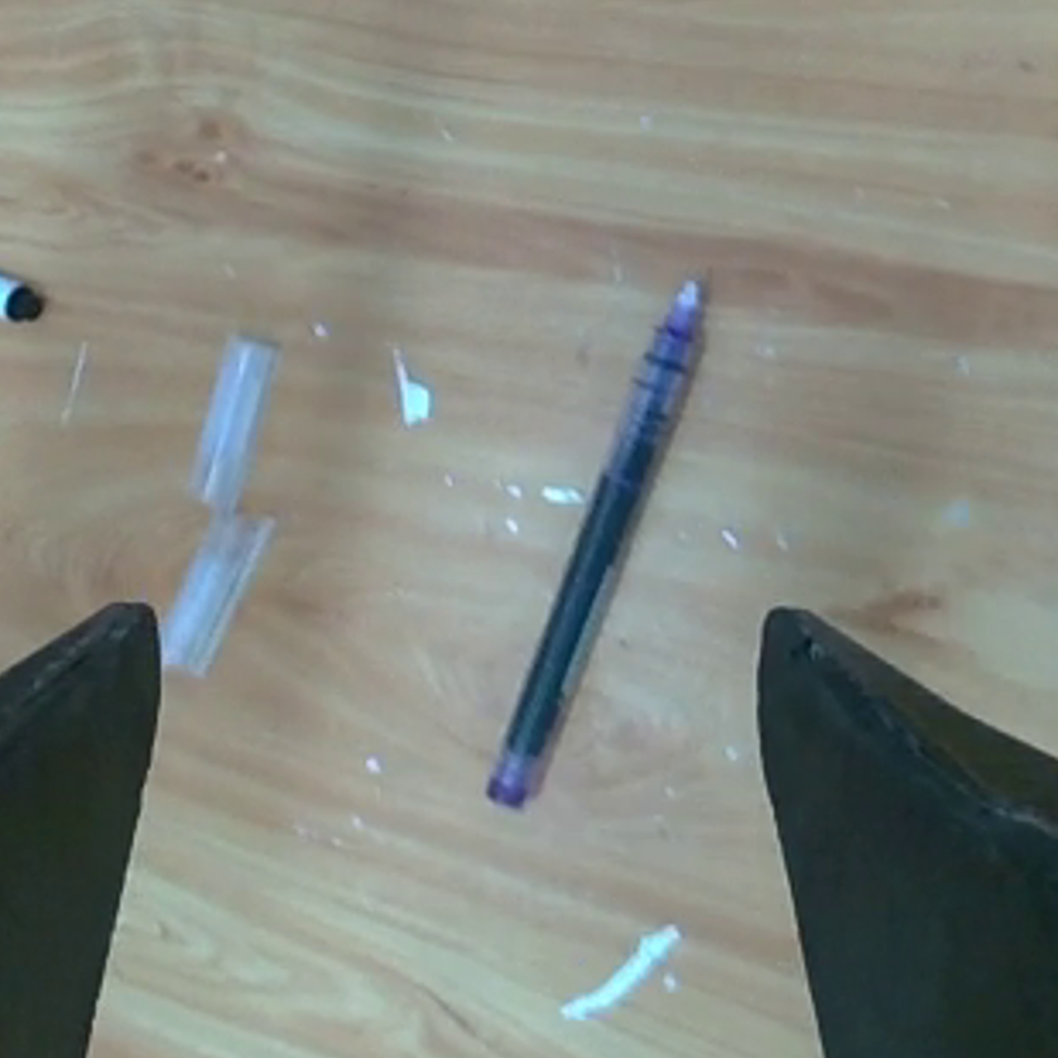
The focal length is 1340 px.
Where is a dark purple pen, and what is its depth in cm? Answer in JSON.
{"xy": [662, 385], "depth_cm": 28.1}
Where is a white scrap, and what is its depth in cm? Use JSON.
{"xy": [655, 950], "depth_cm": 29.0}
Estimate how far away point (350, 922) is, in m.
0.316
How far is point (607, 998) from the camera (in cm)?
29.4
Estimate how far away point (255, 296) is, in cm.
32.2
